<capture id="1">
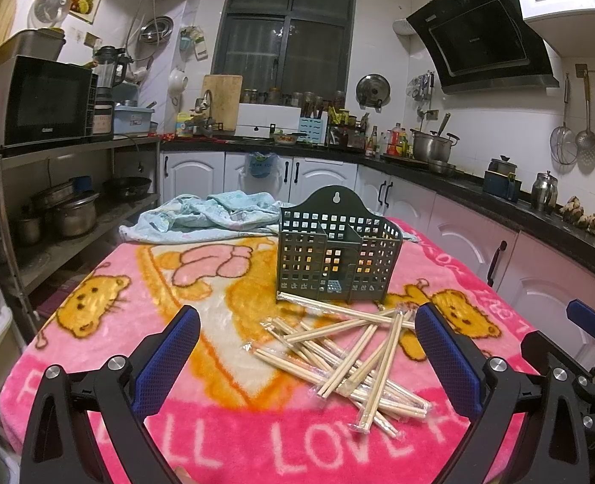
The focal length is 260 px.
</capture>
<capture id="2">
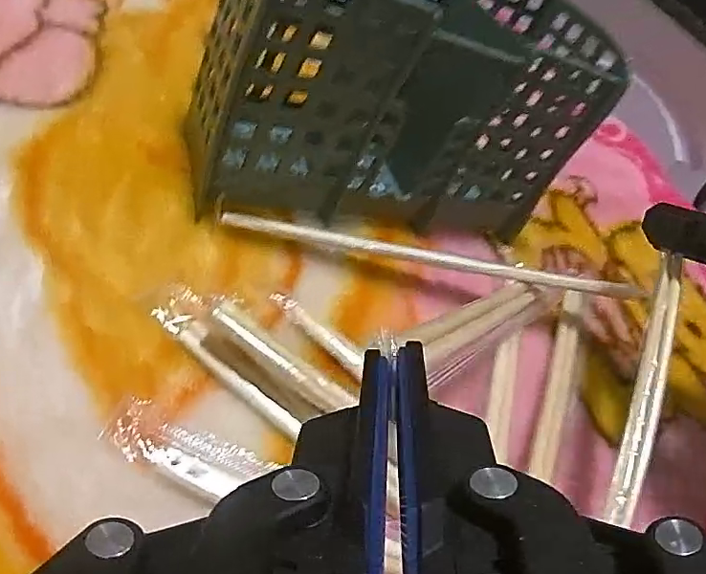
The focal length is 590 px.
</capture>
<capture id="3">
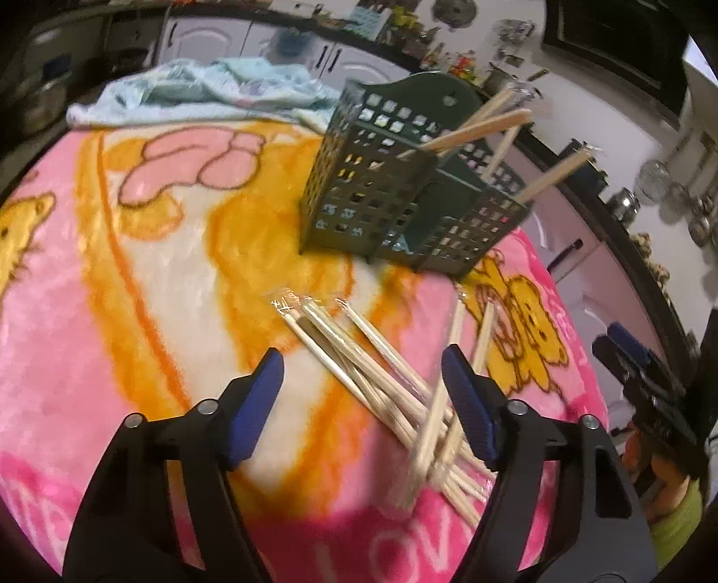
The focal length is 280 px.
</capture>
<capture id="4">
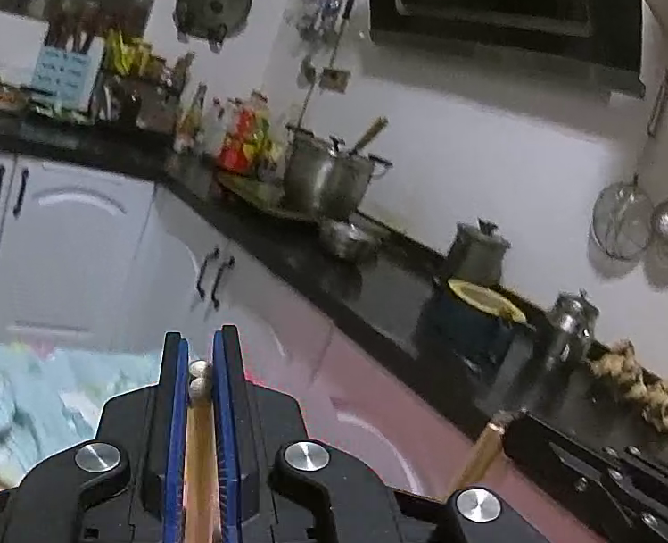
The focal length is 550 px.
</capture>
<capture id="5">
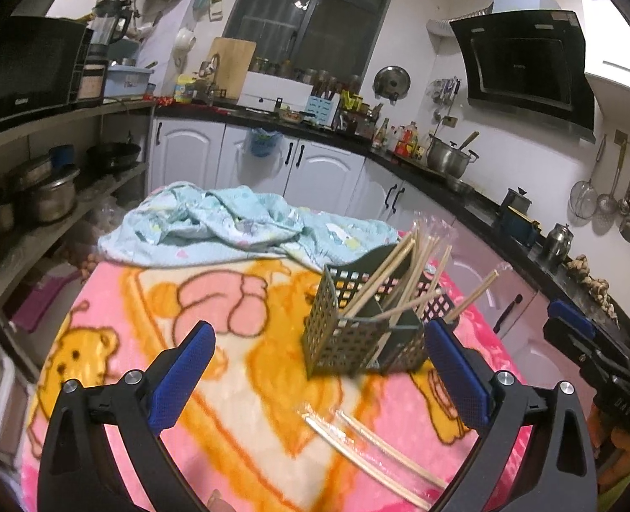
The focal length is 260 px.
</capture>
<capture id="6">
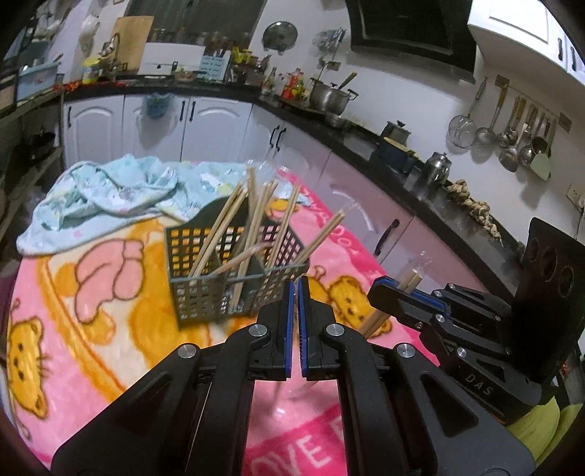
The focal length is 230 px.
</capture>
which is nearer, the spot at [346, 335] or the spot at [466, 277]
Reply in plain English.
It looks like the spot at [346, 335] is nearer.
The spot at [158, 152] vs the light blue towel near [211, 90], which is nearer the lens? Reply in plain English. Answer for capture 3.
The spot at [158, 152] sits closer.
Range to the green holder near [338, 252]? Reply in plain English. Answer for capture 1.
Somewhere near 36.5 cm.
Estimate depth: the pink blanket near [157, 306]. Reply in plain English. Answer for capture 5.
About 30.6 cm from the camera.
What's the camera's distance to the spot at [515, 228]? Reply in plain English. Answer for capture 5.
It's 64.1 cm away.
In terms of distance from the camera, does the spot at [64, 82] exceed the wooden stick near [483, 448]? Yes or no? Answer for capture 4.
yes
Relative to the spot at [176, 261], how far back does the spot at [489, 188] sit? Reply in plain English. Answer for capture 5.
Around 77.3 cm deeper.
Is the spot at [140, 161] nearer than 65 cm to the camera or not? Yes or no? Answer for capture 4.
no
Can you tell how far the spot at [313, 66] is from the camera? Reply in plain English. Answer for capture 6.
The camera is 152.6 cm from the spot at [313, 66].
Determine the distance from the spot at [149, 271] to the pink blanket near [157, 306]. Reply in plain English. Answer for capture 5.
About 7.9 cm, straight-line.
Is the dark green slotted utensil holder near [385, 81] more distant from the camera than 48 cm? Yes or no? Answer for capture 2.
no
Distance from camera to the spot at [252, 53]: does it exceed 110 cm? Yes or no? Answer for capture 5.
yes
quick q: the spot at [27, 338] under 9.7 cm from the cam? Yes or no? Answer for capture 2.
no
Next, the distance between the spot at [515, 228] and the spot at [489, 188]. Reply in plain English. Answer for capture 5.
68.3 cm
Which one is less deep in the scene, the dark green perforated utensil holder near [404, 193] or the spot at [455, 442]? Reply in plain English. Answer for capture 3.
Going with the spot at [455, 442].
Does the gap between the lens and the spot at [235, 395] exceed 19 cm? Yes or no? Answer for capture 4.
no
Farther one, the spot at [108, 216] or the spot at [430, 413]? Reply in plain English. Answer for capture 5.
The spot at [108, 216] is further.
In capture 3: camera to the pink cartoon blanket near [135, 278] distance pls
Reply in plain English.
I'd say 13.4 cm.
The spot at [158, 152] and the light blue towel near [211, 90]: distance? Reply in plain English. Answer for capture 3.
Roughly 16.0 cm.
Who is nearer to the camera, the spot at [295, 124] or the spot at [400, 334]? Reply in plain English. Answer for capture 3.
The spot at [400, 334] sits closer.
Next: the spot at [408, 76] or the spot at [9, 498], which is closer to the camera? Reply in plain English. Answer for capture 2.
Going with the spot at [9, 498].
